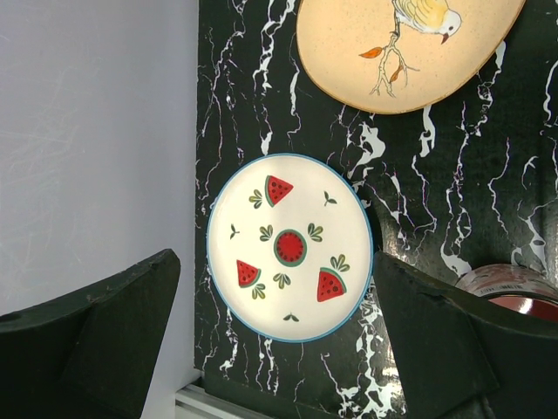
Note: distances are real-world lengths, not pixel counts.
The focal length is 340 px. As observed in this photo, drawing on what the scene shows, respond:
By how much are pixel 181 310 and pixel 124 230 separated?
0.14 m

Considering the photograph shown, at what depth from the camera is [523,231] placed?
11.09 inches

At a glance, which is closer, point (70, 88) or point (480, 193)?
point (480, 193)

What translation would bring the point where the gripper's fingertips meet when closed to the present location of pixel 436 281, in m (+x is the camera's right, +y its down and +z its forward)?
(0.051, 0.002, -0.043)

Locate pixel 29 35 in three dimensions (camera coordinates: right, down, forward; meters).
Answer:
(-0.228, -0.161, 0.306)

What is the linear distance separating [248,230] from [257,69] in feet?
0.64

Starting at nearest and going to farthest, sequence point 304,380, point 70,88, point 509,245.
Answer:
point 509,245 < point 70,88 < point 304,380

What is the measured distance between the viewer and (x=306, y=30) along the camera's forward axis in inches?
13.87

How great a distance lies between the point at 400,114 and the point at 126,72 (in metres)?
0.31

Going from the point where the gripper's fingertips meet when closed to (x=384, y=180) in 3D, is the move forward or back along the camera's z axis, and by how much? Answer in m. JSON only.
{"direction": "forward", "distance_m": 0.188}

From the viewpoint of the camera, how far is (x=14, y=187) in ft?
0.99

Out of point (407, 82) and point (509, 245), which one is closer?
point (509, 245)

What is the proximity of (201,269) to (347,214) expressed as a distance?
218 mm

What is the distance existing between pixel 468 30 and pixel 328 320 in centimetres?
29.9

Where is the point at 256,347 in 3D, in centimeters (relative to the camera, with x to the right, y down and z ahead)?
(-2.9, 16.5, 41.4)

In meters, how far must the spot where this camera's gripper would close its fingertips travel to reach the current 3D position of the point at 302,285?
0.23

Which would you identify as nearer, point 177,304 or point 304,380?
point 304,380

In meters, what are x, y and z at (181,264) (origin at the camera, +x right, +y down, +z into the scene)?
(-0.135, 0.070, 0.465)

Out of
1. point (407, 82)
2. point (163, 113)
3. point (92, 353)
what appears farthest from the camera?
point (163, 113)

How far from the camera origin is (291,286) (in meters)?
0.38

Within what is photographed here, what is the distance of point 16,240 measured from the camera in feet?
1.00

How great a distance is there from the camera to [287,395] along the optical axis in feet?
1.29

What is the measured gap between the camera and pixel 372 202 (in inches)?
13.52

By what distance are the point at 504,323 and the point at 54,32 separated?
41.6 cm

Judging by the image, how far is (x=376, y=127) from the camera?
34.1cm

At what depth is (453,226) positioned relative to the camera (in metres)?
0.31

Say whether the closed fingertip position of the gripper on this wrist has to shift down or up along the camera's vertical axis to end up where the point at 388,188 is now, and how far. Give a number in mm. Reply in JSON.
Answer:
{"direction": "up", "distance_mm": 43}
